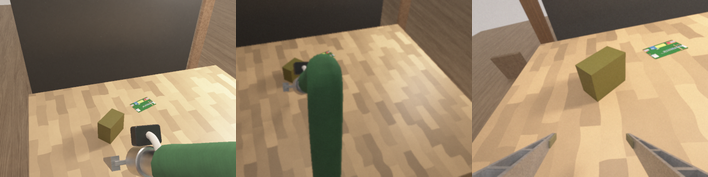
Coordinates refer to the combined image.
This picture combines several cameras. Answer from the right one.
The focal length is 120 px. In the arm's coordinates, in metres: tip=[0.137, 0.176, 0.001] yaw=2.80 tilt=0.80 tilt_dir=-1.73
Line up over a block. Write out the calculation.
Block: at (602, 72)
Going straight down, the gripper lands at: (597, 150)
Offset right in the image ≈ 0.021 m
Offset up in the image ≈ 0.098 m
Image right, in the arm's axes = (cos(yaw), sin(yaw)) = (cos(2.80), sin(2.80)) = (-0.942, 0.335)
Image up, in the arm's axes = (-sin(yaw), cos(yaw)) = (-0.335, -0.942)
Move = offset right * image right + offset up * image up = 0.021 * (-0.942, 0.335) + 0.098 * (-0.335, -0.942) = (-0.053, -0.085) m
New position = tip + move = (0.137, 0.176) + (-0.053, -0.085) = (0.084, 0.091) m
Length of the move = sqrt((-0.053)^2 + (-0.085)^2) = 0.100 m
Lined up already (within 0.02 m)? 0.100 >= 0.02, so no
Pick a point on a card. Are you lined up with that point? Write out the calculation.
Card: at (664, 49)
Going straight down, the gripper lands at: (597, 150)
Offset right in the image ≈ 0.177 m
Offset up in the image ≈ 0.222 m
Image right, in the arm's axes = (cos(yaw), sin(yaw)) = (cos(2.80), sin(2.80)) = (-0.942, 0.335)
Image up, in the arm's axes = (-sin(yaw), cos(yaw)) = (-0.335, -0.942)
Move = offset right * image right + offset up * image up = 0.177 * (-0.942, 0.335) + 0.222 * (-0.335, -0.942) = (-0.241, -0.150) m
New position = tip + move = (0.137, 0.176) + (-0.241, -0.150) = (-0.104, 0.026) m
Length of the move = sqrt((-0.241)^2 + (-0.150)^2) = 0.284 m
Lined up (within 0.02 m)? 0.284 >= 0.02, so no
